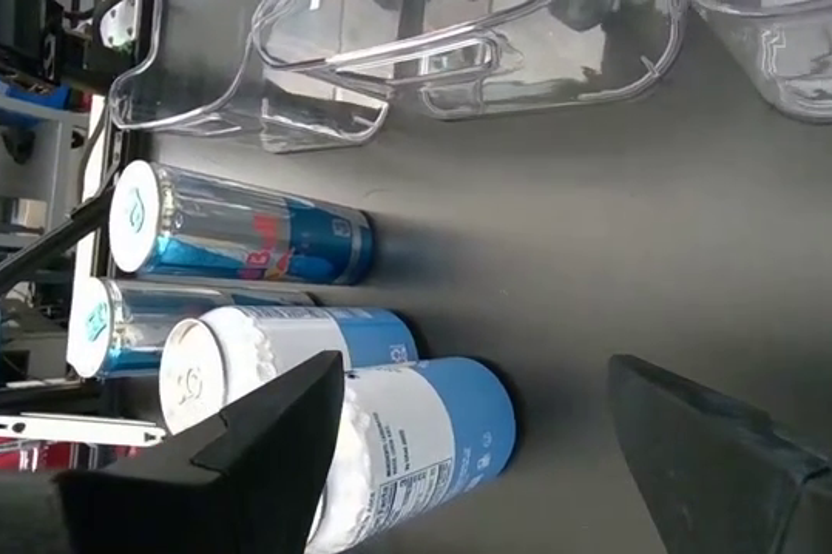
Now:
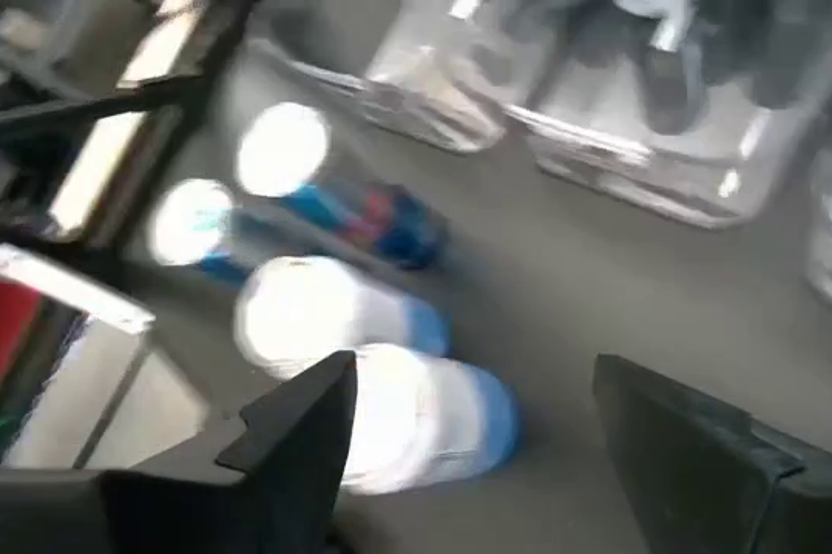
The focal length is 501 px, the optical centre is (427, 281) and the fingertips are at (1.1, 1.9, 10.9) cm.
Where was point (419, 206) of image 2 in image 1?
[332, 212]
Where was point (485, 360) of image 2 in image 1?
[461, 347]
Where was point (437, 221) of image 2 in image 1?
[359, 219]
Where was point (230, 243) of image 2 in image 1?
[128, 331]
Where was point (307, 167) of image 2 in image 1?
[153, 220]
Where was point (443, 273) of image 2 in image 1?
[390, 270]
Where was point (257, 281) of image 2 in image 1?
[163, 360]
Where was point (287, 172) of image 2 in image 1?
[142, 233]
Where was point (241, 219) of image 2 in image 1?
[127, 303]
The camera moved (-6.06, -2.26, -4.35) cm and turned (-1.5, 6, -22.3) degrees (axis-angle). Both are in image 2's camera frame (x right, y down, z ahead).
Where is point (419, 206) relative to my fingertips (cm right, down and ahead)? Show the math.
In image 1: (332, 212)
Lens distortion: small
Without the rotation = (332, 212) rotated by (1.5, -6, 22.3) degrees = (314, 155)
Shift in x = 314 - 419 = -105 px
Pixels from centre = 314 - 427 = -113 px
Depth = (focal length * move right - pixels from centre * move ahead) / shift = (501 * (-6.06) - (-113) * (-4.35)) / (-105) = (-3036.06 - 491.55) / (-105) = -3527.61 / (-105) = 33.6 cm
Right of the camera = (x - centre x) * depth / focal length = (419 - 427) * 33.6 / 501 = -0.5 cm
Down from the camera = (y - centre y) * depth / focal length = (206 - 281) * 33.6 / 501 = -5.0 cm
From the fingertips = (right, down, depth) - fingertips = (-0.5, -5.0, 33.6) - (1.1, 1.9, 10.9) = (-1.6, -6.9, 22.7) cm
Between the fingers? no
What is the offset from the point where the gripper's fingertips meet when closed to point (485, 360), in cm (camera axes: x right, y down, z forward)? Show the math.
In image 1: (461, 347)
Lens distortion: small
Without the rotation = (461, 347) rotated by (1.5, -6, 22.3) degrees = (385, 332)
Shift in x = 385 - 485 = -100 px
Pixels from centre = 385 - 427 = -42 px
Depth = (focal length * move right - pixels from centre * move ahead) / shift = (501 * (-6.06) - (-42) * (-4.35)) / (-100) = (-3036.06 - 182.7) / (-100) = -3218.76 / (-100) = 32.2 cm
Right of the camera = (x - centre x) * depth / focal length = (485 - 427) * 32.2 / 501 = 3.7 cm
Down from the camera = (y - centre y) * depth / focal length = (360 - 281) * 32.2 / 501 = 5.1 cm
From the fingertips = (right, down, depth) - fingertips = (3.7, 5.1, 32.2) - (1.1, 1.9, 10.9) = (2.6, 3.2, 21.3) cm
Between the fingers? no
